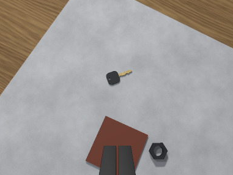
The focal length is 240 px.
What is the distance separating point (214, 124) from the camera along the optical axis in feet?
1.402

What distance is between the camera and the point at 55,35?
0.459 metres

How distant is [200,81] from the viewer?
1.457ft

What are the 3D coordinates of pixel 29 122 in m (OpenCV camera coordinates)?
(-0.150, 0.060, 0.422)

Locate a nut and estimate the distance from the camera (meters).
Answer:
(163, 150), 0.404 meters

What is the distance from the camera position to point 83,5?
1.557 ft

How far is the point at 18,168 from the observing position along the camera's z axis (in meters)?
0.405

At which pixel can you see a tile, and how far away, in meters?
(116, 137), 0.414 meters

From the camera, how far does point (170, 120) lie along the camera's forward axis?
0.428 m

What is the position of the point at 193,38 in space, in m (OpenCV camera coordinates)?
(0.151, -0.096, 0.463)

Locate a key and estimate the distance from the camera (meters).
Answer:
(115, 76), 0.439 meters

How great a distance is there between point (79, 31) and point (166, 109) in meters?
0.222

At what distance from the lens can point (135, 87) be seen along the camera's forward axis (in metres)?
0.439

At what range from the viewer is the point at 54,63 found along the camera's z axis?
0.446 m
